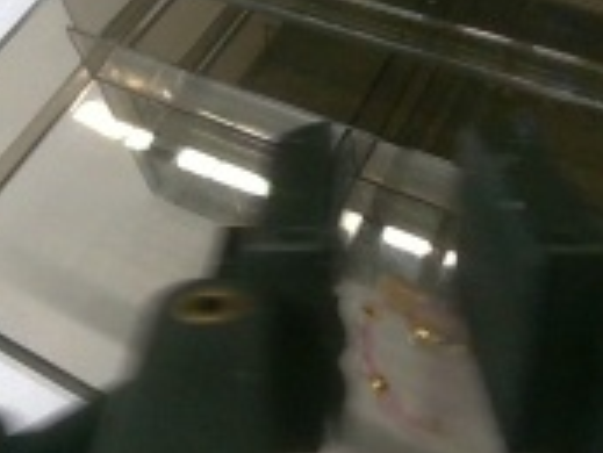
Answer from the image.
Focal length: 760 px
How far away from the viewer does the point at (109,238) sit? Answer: From the viewpoint of this photo, the point at (109,238) is 0.246 m away.
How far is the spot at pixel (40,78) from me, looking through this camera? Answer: The camera sees the spot at pixel (40,78) at a depth of 0.173 m.
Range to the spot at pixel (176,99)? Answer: The distance from the camera to the spot at pixel (176,99) is 0.186 m.
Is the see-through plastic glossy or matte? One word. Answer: Glossy
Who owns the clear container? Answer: Can't tell from the photo.
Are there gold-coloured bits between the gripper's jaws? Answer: Yes, there are.
